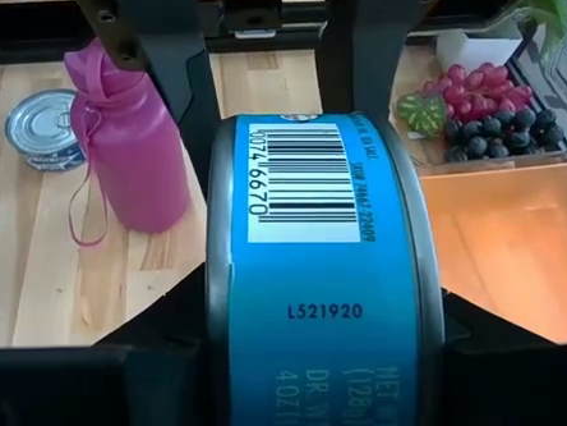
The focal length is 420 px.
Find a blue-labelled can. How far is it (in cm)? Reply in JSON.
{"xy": [325, 306], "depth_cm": 5.8}
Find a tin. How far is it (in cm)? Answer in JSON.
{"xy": [41, 137], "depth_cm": 39.8}
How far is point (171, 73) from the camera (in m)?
0.105
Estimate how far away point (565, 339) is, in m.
0.343
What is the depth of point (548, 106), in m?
0.452
